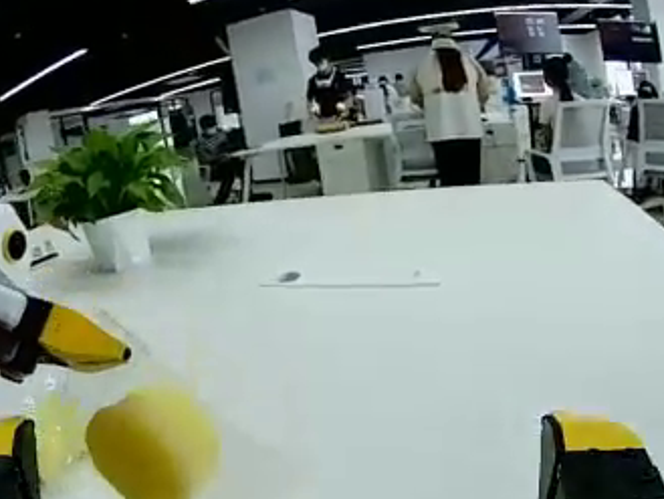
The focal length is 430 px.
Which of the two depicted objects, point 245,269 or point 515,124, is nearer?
point 245,269

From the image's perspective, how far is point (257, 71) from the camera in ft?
18.611

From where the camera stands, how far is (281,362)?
47.1cm

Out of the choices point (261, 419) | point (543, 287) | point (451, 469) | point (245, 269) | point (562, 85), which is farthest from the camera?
point (562, 85)

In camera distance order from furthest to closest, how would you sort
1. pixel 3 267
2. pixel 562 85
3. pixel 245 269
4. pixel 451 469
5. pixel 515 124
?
pixel 515 124 > pixel 562 85 > pixel 245 269 > pixel 451 469 > pixel 3 267

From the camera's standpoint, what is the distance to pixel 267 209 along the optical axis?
1205 millimetres

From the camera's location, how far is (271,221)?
3.553ft

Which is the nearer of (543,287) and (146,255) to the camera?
(543,287)

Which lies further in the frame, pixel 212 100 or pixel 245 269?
pixel 212 100

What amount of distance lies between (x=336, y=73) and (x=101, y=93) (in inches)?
131.78

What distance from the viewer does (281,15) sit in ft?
17.581

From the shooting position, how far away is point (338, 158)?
3366 mm

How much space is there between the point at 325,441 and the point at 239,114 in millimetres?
6120

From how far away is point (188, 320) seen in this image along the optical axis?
1.994 ft

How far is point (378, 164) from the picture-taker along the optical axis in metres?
3.514

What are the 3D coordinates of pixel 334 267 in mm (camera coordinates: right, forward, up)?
(4, 722, -31)

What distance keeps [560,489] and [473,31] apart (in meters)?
6.961

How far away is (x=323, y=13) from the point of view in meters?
5.777

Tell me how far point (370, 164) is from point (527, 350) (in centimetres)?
308.0

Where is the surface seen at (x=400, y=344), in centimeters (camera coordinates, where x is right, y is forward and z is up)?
(7.9, 47.4, -10.8)

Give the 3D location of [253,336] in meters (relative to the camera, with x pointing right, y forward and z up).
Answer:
(-0.101, 0.539, -0.113)

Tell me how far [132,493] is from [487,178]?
3.155 m

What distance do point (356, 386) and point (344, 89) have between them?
434.9 cm
